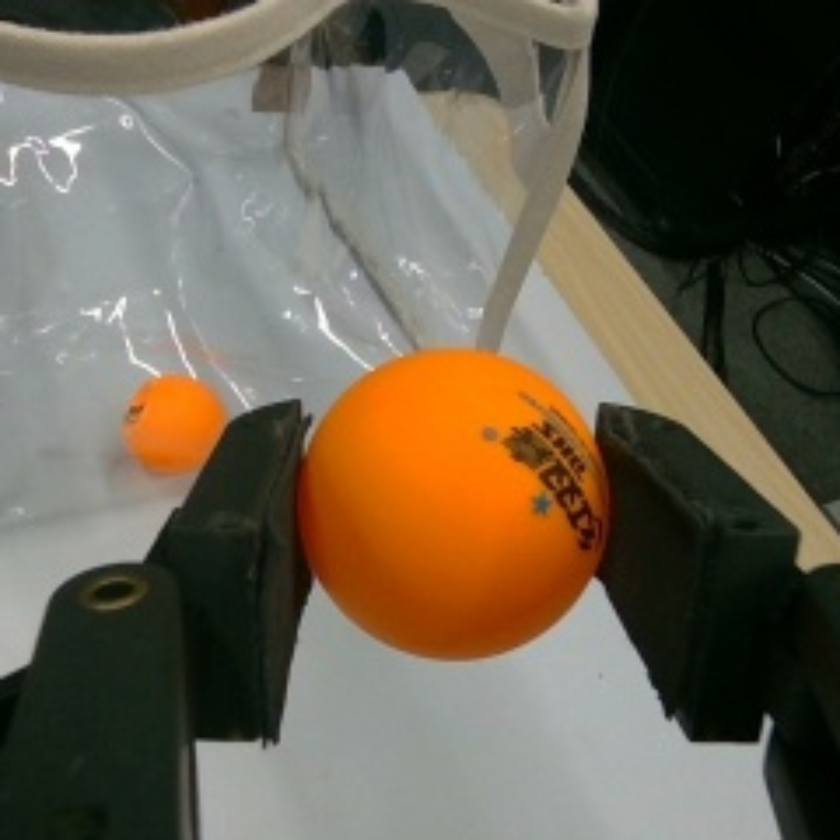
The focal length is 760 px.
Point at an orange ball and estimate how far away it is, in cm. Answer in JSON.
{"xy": [453, 498], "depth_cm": 8.4}
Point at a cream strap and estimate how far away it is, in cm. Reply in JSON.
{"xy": [64, 61], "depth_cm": 12.5}
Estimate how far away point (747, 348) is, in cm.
153.2
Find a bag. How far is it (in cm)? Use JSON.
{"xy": [225, 201], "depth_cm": 40.9}
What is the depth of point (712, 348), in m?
1.494
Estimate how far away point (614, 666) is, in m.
0.320
